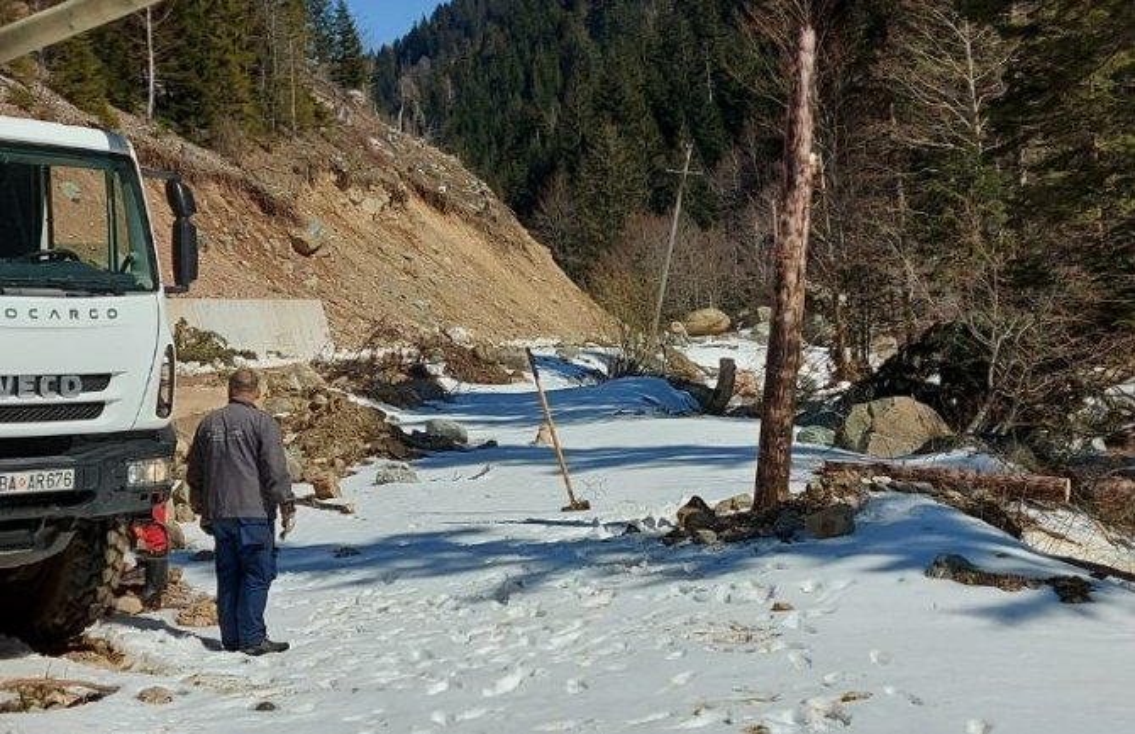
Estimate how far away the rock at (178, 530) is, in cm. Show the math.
Opposite edges: (172, 510), (180, 550)
Real span ≈ 36.1 cm
Span in pixels = √((180 − 172)² + (550 − 510)²) = 41 px
Focal length ≈ 1190 px
Distance from the camera = focal length × real span / span in pixels = 1190 × 36.1 / 41 = 1047.8 cm
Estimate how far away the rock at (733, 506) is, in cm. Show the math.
Opposite edges: (713, 509), (752, 501)
Real span ≈ 37.0 cm
Span in pixels = √((752 − 713)² + (509 − 501)²) = 40 px
Distance from the camera = focal length × real span / span in pixels = 1190 × 37.0 / 40 = 1100.8 cm
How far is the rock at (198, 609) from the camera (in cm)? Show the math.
Opposite edges: (175, 617), (217, 617)
Real span ≈ 28.4 cm
Span in pixels = 217 − 175 = 42 px
Distance from the camera = focal length × real span / span in pixels = 1190 × 28.4 / 42 = 804.7 cm
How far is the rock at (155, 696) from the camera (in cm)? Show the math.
Opposite edges: (136, 694), (173, 695)
Real span ≈ 18.7 cm
Span in pixels = √((173 − 136)² + (695 − 694)²) = 37 px
Distance from the camera = focal length × real span / span in pixels = 1190 × 18.7 / 37 = 601.4 cm
